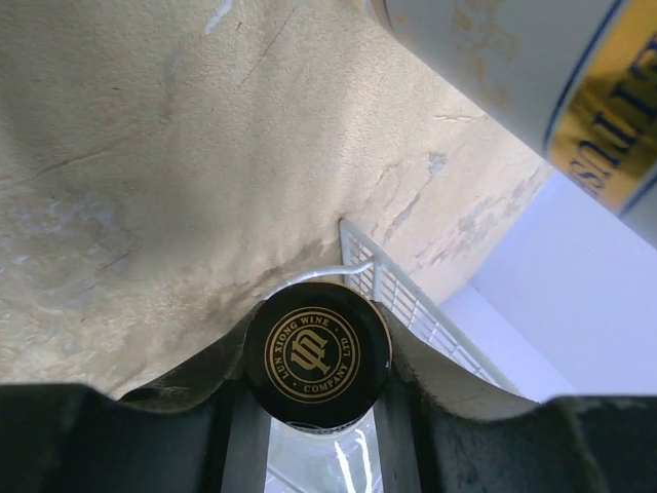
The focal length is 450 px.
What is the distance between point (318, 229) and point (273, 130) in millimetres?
73

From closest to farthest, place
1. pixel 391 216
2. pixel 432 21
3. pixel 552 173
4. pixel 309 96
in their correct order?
pixel 432 21 → pixel 309 96 → pixel 391 216 → pixel 552 173

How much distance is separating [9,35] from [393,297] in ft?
0.541

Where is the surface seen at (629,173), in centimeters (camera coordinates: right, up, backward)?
(4.4, 1.1, -6.5)

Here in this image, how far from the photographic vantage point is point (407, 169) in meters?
0.215

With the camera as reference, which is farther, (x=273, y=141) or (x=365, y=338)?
(x=273, y=141)

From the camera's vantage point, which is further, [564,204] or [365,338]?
[564,204]

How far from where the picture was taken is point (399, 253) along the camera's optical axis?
0.305m

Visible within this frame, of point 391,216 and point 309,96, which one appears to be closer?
point 309,96

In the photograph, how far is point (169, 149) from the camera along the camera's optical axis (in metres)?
0.114

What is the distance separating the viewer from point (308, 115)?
13.9 cm

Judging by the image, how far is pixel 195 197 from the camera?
5.23 inches

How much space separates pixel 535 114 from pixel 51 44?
85 mm

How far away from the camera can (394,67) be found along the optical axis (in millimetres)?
149

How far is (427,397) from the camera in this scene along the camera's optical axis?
6.9cm

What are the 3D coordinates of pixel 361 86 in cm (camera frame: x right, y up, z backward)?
(1.1, 5.2, -14.6)

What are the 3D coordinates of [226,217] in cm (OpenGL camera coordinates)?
(-3.4, 1.0, -15.0)

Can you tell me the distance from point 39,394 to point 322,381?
0.064 meters

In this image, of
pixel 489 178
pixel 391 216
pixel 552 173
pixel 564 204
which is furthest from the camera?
pixel 564 204

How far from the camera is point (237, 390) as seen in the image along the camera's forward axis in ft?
0.271

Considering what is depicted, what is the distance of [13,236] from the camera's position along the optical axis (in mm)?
102

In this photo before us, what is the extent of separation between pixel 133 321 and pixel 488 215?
0.318 meters

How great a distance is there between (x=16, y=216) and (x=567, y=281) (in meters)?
0.546
